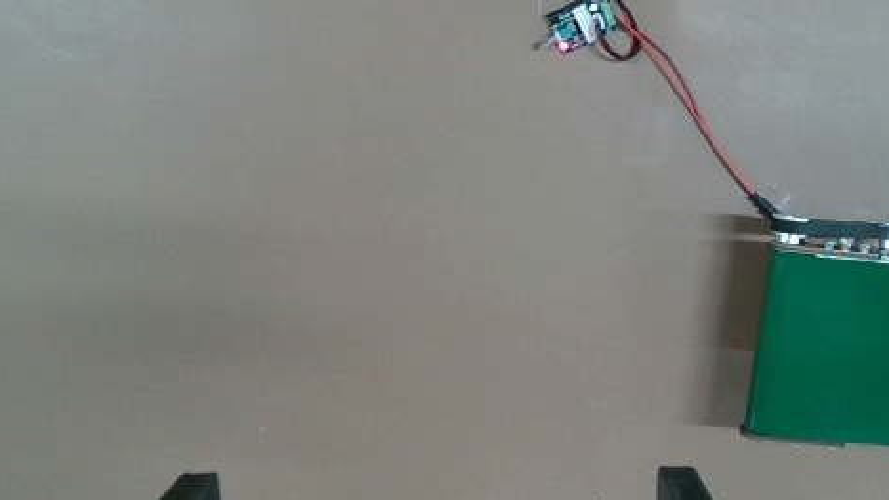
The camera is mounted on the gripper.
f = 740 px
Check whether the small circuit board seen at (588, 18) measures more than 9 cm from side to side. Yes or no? no
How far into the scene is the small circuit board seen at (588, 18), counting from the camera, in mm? 593 mm from the camera.
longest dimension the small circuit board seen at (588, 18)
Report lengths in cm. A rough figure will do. I'd put the small circuit board seen at (588, 18) at 5 cm.
